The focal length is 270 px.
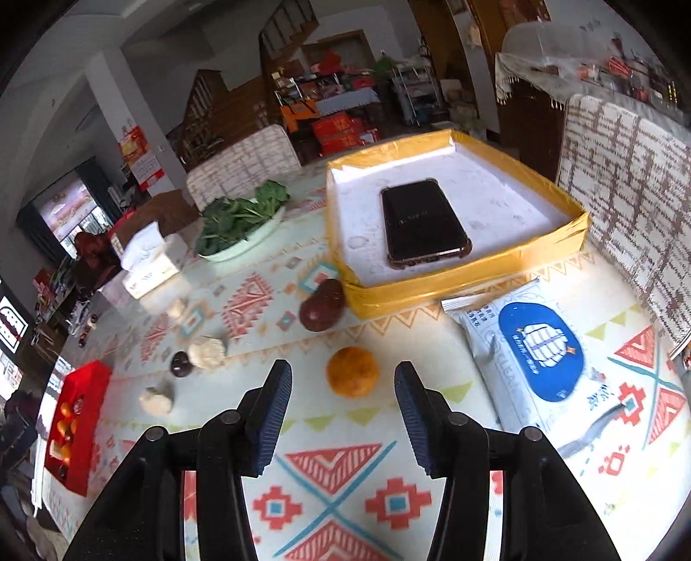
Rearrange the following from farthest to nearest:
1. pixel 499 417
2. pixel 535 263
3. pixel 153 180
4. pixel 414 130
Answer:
1. pixel 414 130
2. pixel 153 180
3. pixel 535 263
4. pixel 499 417

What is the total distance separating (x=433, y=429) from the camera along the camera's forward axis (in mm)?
71

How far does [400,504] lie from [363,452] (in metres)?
0.041

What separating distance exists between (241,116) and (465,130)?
3.007 m

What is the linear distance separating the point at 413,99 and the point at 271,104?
76.20 inches

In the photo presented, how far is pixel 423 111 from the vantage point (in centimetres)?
280.2

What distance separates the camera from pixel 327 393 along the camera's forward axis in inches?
7.15

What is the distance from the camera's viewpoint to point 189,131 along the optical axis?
2.638 m

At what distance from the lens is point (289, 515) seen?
0.409 ft

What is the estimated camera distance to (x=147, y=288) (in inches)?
17.06

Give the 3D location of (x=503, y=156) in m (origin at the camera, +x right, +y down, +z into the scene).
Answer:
(0.200, -0.175, 0.248)

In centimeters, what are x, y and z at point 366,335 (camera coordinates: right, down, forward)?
(1.9, 2.9, 20.4)

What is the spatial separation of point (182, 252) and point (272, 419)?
0.506 metres

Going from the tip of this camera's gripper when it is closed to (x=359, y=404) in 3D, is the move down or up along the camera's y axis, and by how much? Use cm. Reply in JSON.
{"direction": "down", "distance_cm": 3.5}

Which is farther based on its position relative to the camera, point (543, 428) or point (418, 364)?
point (418, 364)

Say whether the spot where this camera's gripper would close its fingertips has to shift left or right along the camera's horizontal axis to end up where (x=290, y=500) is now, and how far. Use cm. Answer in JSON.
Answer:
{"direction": "left", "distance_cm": 3.4}

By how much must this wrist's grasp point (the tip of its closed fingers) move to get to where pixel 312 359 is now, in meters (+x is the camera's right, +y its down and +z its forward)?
(-0.025, 0.012, 0.077)

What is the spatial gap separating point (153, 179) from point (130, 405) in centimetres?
275.4

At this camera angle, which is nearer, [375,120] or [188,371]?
[188,371]

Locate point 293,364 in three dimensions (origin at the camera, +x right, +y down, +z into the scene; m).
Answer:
(-0.040, 0.054, 0.210)

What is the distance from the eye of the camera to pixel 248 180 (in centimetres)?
81.9

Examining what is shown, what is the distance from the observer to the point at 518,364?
11.8 centimetres

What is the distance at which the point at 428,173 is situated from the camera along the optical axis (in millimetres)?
347

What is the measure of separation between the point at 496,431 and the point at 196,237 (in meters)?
0.639

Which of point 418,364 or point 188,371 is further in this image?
point 188,371

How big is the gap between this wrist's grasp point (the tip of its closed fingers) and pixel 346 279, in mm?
76

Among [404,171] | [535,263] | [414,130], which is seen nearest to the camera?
[535,263]
